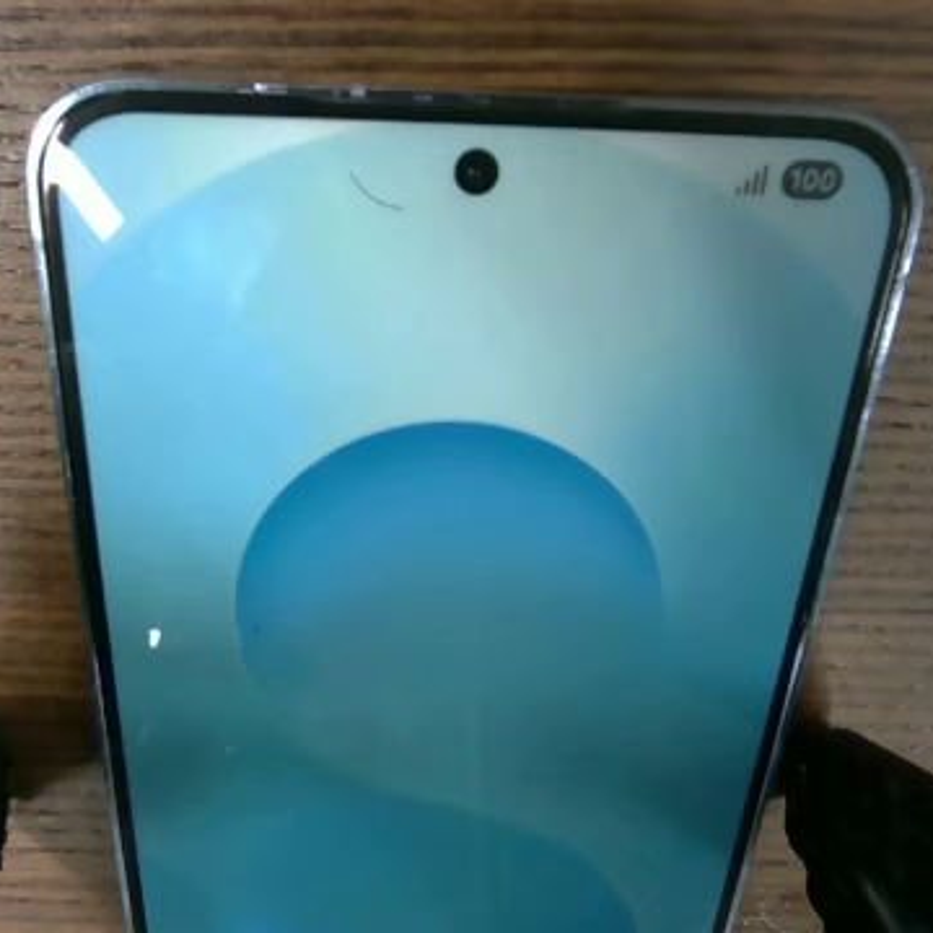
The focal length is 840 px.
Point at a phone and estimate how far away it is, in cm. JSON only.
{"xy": [472, 333], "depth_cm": 7.5}
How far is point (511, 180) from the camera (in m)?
0.070
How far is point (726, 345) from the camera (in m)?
0.076
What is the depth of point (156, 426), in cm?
7.8
